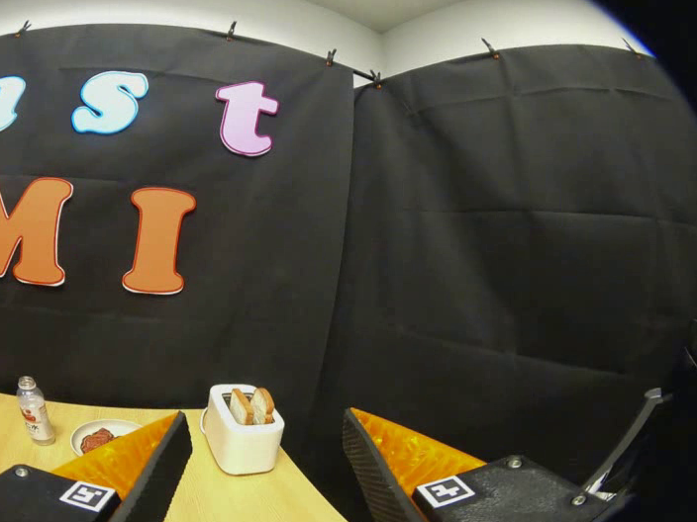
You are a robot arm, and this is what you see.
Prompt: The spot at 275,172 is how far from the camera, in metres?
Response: around 0.845 metres

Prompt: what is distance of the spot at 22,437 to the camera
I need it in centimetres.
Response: around 30.0 centimetres

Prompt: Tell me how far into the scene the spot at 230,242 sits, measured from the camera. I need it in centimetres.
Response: around 78.9 centimetres

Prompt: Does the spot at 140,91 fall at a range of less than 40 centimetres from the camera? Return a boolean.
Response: false

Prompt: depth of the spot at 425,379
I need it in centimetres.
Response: around 73.8 centimetres

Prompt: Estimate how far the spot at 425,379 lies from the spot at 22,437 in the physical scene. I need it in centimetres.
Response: around 100.8 centimetres

